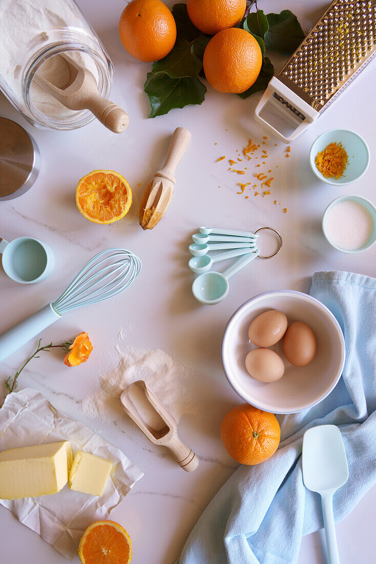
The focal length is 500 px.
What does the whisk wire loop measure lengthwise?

127 mm

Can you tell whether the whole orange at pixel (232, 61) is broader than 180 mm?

No

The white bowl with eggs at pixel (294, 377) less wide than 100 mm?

No

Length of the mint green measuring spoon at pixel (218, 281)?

103 mm

